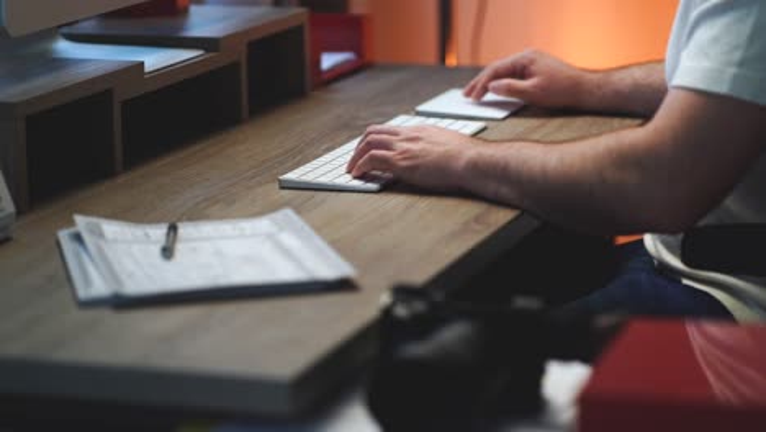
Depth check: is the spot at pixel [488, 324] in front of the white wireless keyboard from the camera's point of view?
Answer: yep
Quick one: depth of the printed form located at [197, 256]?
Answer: The camera is 2.17 metres from the printed form located at [197, 256].
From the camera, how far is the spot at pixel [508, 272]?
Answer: Approximately 2.97 metres.
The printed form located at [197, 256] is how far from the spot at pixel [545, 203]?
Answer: Close to 0.44 metres.
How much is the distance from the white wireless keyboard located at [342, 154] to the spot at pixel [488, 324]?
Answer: Just about 0.71 metres.
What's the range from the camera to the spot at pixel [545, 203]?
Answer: I'd estimate 2.40 metres.
